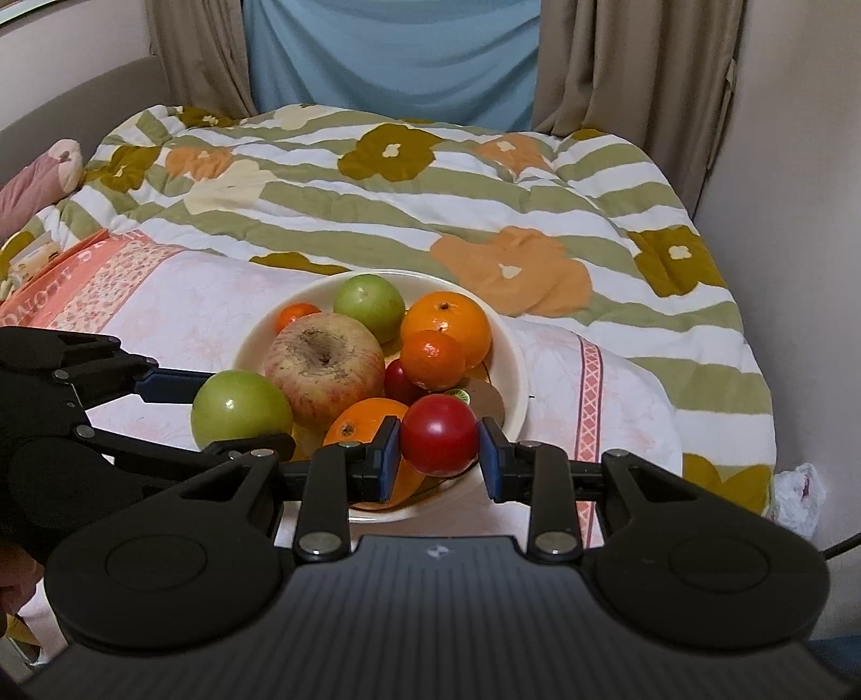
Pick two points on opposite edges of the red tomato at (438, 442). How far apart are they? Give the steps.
Physical size ≈ 2.9 cm
Edges: (435, 476), (444, 394)
Size in pixels = sqrt((444 - 435)^2 + (476 - 394)^2) = 82 px
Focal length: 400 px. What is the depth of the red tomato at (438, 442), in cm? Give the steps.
Depth = focal length * physical size / size in pixels = 400 * 2.9 / 82 = 14.1 cm
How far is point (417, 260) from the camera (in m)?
0.68
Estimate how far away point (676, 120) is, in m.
1.00
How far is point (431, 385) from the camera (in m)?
0.23
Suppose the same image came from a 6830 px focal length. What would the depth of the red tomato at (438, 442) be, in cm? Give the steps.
Depth = focal length * physical size / size in pixels = 6830 * 2.9 / 82 = 241.5 cm
